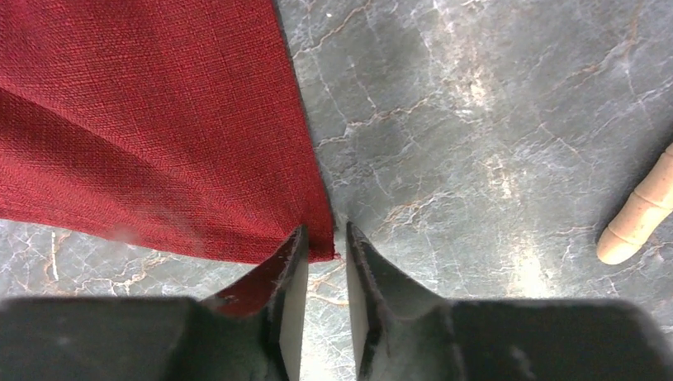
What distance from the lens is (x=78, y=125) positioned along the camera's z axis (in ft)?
0.445

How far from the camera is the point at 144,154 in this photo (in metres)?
0.138

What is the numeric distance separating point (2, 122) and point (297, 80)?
11.5cm

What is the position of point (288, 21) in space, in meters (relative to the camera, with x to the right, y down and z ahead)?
(-0.016, -0.056, 0.118)

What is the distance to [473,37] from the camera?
0.371ft

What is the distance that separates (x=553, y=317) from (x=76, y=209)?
187 millimetres

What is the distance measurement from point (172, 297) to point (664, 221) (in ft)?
0.555

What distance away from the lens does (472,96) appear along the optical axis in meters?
0.121

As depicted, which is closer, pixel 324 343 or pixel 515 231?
pixel 515 231

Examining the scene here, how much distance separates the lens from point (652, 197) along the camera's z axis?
0.120 m

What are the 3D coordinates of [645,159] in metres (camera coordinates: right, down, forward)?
(0.106, -0.011, 0.123)

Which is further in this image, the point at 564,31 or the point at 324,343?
the point at 324,343

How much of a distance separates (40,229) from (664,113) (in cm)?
26.4

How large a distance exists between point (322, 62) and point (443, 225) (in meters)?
0.078

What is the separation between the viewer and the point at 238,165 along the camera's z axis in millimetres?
140

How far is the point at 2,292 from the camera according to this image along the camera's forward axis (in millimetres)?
201

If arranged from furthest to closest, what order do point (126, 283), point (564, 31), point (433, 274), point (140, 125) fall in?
point (126, 283) → point (433, 274) → point (140, 125) → point (564, 31)

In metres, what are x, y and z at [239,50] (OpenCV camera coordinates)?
(-0.033, -0.048, 0.122)

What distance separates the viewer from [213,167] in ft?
0.459

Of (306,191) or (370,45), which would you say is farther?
(306,191)

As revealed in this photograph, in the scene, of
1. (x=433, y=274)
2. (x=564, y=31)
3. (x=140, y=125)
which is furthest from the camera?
(x=433, y=274)

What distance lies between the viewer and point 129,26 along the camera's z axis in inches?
4.64

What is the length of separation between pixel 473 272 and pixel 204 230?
4.70 inches
